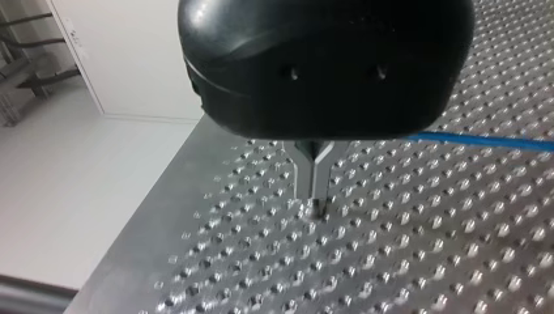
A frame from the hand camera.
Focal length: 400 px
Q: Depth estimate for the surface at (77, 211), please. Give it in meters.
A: That's 1.305 meters.
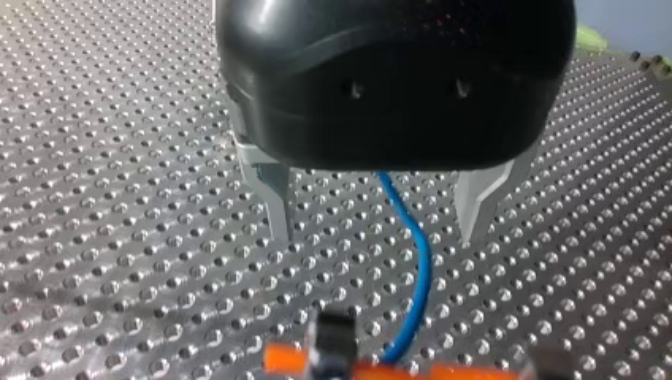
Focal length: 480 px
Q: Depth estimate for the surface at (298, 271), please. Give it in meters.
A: That's 0.284 meters.
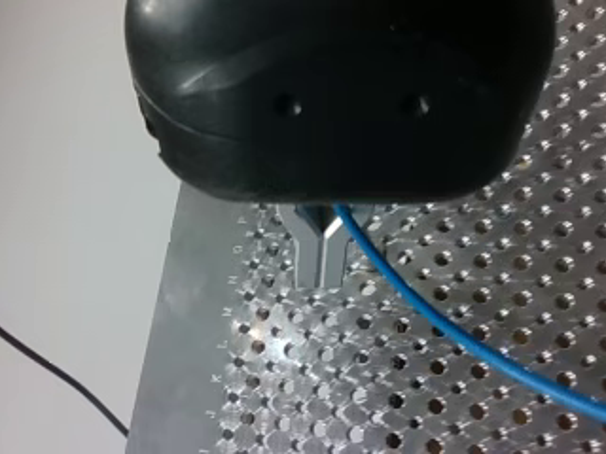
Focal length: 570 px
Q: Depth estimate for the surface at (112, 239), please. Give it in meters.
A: That's 0.403 meters.
